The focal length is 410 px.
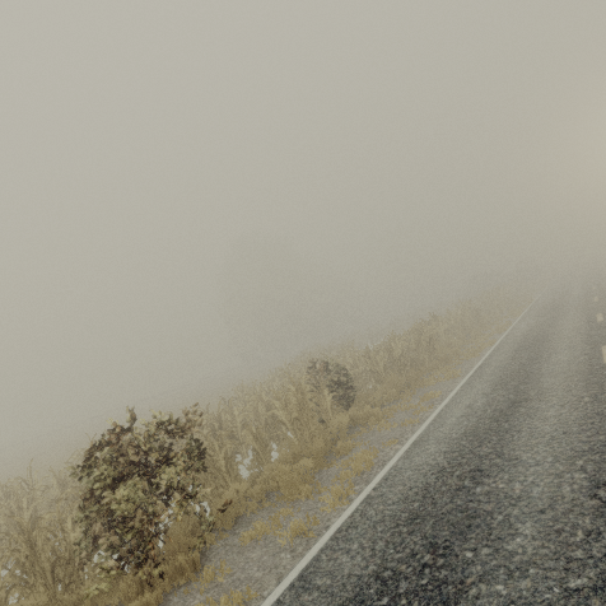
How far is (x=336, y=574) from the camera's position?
4.52m

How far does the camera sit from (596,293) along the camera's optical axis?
20.8m

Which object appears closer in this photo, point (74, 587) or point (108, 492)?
point (108, 492)

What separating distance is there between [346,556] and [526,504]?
87.1 inches

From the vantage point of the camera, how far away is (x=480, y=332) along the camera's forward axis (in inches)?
806

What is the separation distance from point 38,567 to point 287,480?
13.6ft

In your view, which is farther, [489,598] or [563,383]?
[563,383]

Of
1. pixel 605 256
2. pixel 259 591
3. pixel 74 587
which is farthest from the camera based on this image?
pixel 605 256

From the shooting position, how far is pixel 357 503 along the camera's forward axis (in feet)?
20.4

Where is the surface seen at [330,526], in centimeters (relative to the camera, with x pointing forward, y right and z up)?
(588, 42, -334)

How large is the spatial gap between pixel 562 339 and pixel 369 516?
1030 centimetres

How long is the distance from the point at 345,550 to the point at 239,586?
1.56 meters

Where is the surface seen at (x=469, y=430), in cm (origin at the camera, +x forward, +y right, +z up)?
(753, 318, -247)

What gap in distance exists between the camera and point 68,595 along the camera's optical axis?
6.20 metres

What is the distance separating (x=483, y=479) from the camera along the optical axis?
18.0 ft

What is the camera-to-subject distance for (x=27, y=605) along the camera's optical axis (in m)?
5.80

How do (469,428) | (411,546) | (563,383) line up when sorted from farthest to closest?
(563,383)
(469,428)
(411,546)

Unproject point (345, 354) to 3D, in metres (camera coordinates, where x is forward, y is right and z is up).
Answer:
(20.29, 2.19, -2.68)

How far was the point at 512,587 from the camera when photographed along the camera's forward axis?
11.1ft

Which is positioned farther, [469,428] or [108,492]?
[469,428]

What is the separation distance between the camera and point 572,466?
16.4 ft

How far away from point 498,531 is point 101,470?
17.3 ft
